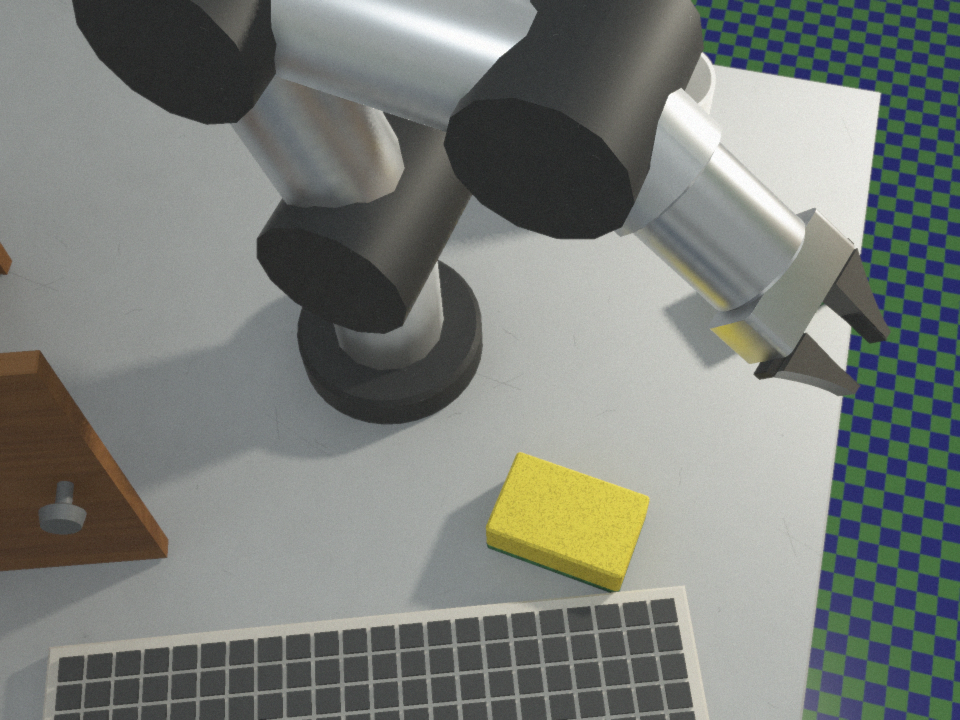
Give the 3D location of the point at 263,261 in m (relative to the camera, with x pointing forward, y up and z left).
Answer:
(0.782, 0.064, 0.140)

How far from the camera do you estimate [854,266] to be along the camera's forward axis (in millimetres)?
701

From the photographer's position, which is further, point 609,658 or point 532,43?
point 609,658

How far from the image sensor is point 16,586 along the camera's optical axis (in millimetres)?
852

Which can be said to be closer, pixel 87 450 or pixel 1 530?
pixel 87 450

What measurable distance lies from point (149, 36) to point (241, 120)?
7.8 cm

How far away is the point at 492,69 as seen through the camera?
61.2 centimetres

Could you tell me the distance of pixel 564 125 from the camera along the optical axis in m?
0.590

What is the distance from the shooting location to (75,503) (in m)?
0.766

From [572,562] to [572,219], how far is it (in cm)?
26.8

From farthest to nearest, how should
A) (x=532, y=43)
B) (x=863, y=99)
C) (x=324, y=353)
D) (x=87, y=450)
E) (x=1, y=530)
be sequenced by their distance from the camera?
(x=863, y=99) → (x=324, y=353) → (x=1, y=530) → (x=87, y=450) → (x=532, y=43)

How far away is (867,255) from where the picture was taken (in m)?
2.107

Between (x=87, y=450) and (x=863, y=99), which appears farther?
(x=863, y=99)

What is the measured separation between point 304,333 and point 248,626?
22.0 cm

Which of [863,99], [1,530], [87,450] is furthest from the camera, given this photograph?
[863,99]

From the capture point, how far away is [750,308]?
664mm

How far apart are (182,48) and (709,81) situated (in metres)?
0.456

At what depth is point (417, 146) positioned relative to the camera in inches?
30.06

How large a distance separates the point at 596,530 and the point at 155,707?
0.314 metres

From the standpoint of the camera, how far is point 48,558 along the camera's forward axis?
841mm

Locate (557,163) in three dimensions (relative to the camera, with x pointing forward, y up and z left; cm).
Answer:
(61.7, 10.0, -4.0)

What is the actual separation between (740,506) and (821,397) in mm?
112

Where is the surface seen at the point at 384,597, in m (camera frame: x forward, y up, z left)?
(0.840, -0.165, 0.067)
